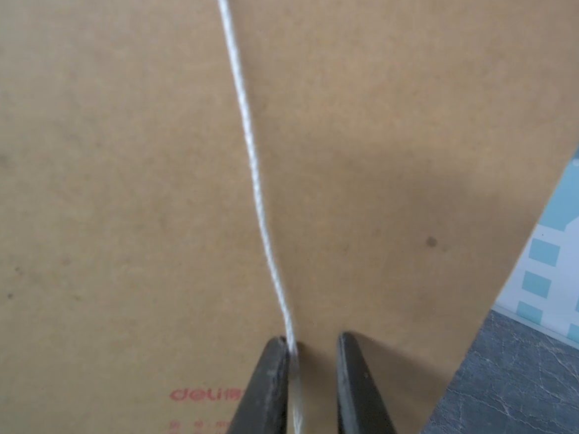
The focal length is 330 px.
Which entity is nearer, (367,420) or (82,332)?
(367,420)

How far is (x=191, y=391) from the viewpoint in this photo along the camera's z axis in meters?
0.106

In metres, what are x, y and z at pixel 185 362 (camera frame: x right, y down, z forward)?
(-0.029, 0.037, 0.101)

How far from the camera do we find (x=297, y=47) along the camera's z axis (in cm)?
6.3

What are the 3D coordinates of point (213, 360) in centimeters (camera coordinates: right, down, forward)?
(-2.1, 3.7, 10.0)

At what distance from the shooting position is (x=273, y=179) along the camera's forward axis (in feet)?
0.247

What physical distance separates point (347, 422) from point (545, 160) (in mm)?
72

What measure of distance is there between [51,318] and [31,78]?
58mm

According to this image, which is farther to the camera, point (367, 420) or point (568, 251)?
point (568, 251)

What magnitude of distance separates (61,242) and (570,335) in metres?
0.574

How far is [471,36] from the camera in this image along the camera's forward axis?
6.2cm

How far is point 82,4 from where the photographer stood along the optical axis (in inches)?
2.33

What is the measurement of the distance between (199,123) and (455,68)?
0.181ft

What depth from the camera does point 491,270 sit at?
84mm

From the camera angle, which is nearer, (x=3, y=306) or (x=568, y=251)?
(x=3, y=306)

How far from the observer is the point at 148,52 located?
63 millimetres

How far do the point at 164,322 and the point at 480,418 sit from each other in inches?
15.85

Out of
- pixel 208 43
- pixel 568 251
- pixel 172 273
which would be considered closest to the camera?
pixel 208 43

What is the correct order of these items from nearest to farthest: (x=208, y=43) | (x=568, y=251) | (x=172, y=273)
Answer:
1. (x=208, y=43)
2. (x=172, y=273)
3. (x=568, y=251)

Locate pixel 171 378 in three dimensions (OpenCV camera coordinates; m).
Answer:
(-0.033, 0.042, 0.104)

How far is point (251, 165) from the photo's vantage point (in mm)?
73

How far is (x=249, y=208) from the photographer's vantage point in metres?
0.079
